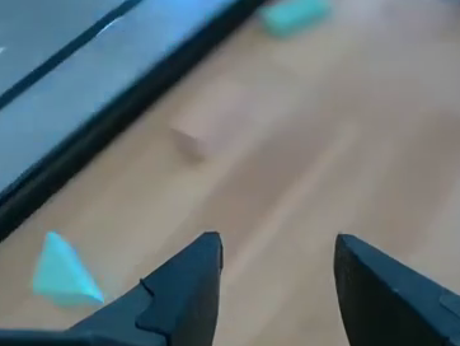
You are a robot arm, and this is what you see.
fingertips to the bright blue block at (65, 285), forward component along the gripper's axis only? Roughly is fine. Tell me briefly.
Looks like 114 mm.

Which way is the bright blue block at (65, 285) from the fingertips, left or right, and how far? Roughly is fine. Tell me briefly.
Should be 116 mm left.

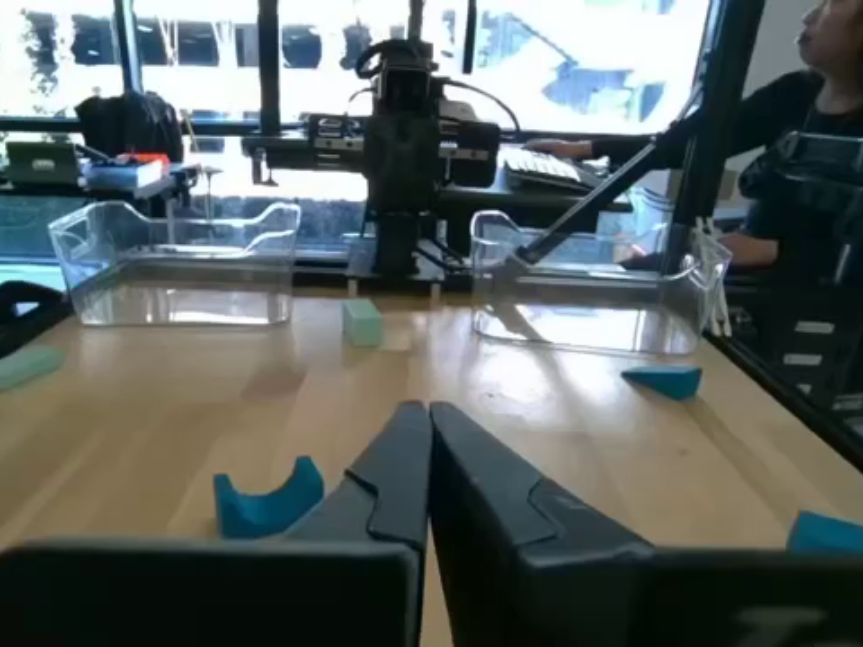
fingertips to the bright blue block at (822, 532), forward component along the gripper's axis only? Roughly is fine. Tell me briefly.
Looks like 163 mm.

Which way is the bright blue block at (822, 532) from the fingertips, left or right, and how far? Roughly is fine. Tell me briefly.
Should be 235 mm right.

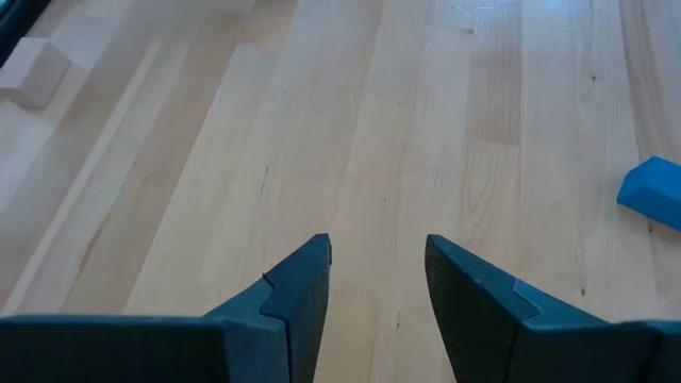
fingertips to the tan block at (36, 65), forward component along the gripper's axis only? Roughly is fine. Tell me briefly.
Looks like 253 mm.

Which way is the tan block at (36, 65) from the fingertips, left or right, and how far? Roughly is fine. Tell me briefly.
Should be 305 mm left.

